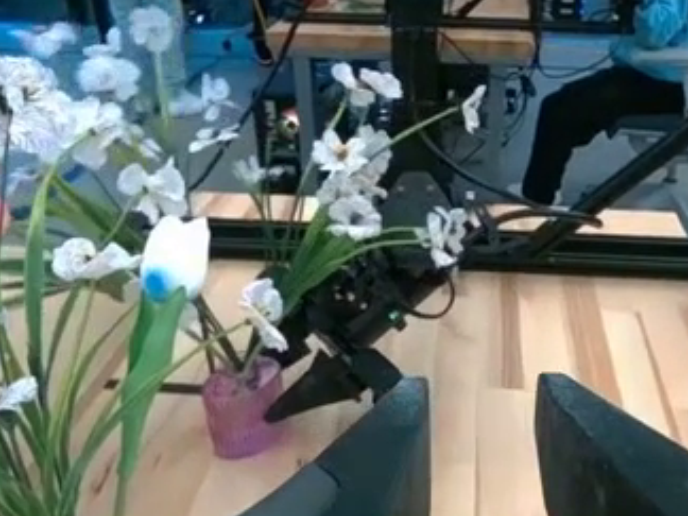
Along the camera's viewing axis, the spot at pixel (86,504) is 55 cm out.
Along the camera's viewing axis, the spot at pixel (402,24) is 58 cm out.
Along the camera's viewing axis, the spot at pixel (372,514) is 6 cm out.
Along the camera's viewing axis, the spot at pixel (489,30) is 199 cm out.
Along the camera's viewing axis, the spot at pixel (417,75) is 59 cm out.
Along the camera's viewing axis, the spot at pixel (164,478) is 57 cm out.
